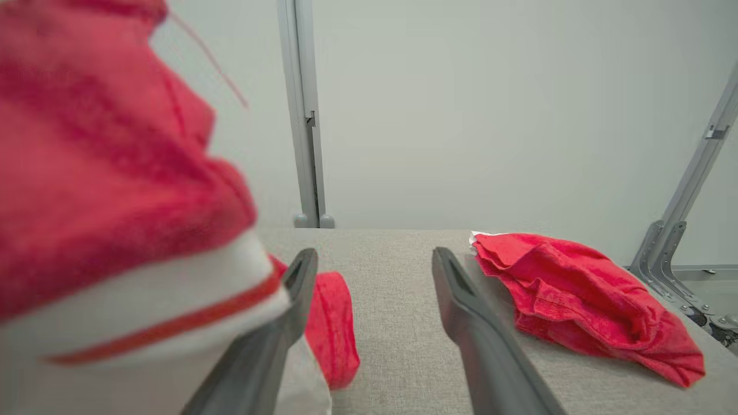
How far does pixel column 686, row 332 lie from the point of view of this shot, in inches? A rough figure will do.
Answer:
That's 8 inches.
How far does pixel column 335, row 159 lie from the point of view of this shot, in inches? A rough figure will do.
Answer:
That's 28 inches.
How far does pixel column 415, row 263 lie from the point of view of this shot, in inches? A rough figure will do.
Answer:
That's 14 inches.
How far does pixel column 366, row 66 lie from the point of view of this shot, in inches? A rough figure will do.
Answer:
That's 24 inches.
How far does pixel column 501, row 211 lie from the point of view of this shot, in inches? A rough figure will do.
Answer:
That's 30 inches.
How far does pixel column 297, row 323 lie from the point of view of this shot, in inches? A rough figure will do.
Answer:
That's 3 inches.
